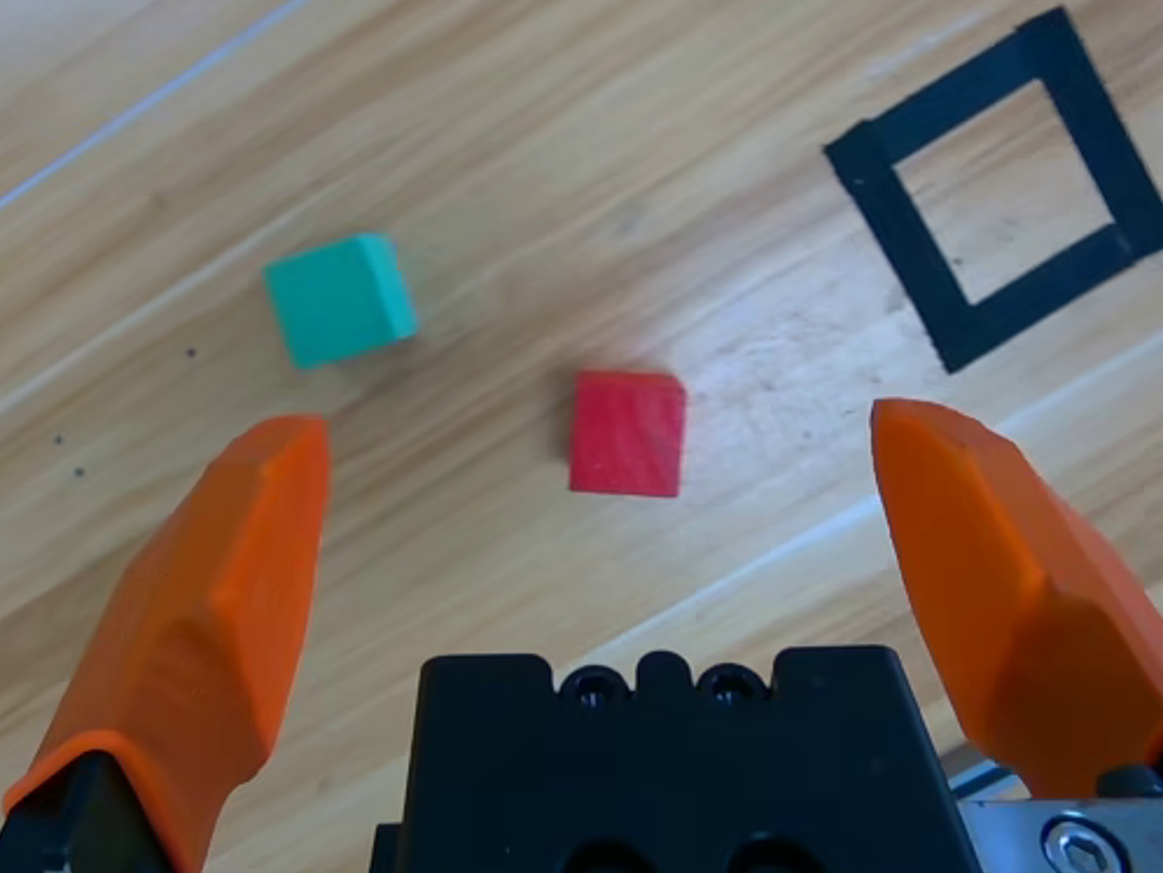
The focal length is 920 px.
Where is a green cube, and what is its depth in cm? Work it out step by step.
Position in the image: (339, 299)
Edge pixels: (276, 321), (403, 279)
Apparent size = √((403 − 276)² + (321 − 279)²) = 134 px
Physical size ≈ 5.0 cm
Depth = focal length × physical size ÷ apparent size = 920 × 5.0 ÷ 134 = 34.3 cm
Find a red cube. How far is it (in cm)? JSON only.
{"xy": [629, 432], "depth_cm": 33.0}
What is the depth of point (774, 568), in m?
0.374
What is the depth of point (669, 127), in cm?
35.2
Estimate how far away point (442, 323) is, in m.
0.366
